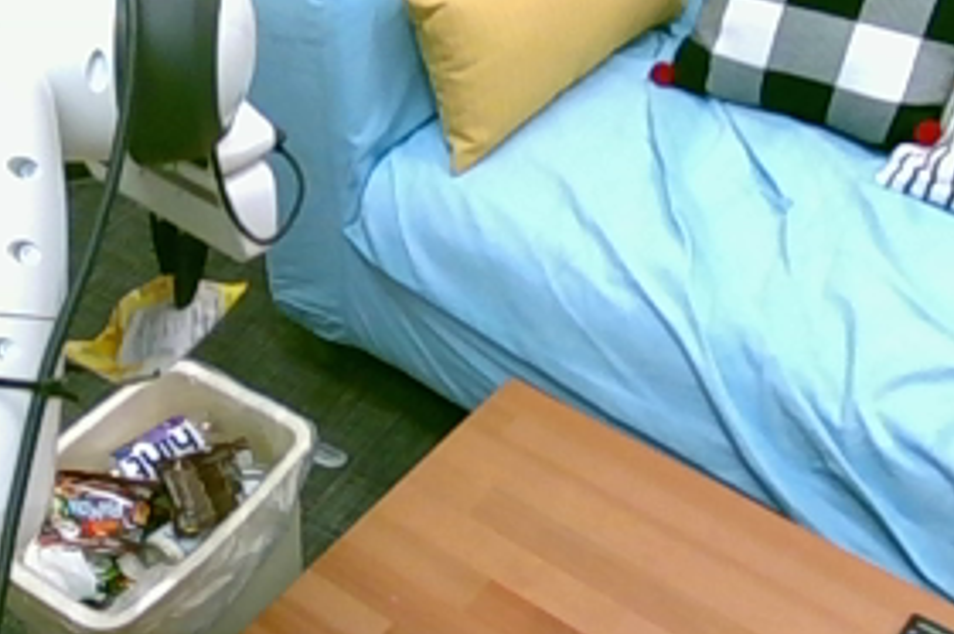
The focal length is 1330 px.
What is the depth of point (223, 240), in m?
1.072
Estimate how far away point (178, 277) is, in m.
1.159
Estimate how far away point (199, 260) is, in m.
1.154
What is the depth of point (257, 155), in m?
1.031
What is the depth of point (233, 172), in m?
1.022
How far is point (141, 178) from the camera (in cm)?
111.0
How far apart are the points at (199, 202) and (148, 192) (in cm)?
6.7
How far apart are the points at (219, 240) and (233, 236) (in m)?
0.021
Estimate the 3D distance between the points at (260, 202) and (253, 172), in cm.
2.4
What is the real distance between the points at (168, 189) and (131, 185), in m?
0.053
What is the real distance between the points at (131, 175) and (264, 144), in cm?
14.6
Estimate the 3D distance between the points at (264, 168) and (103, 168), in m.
0.175
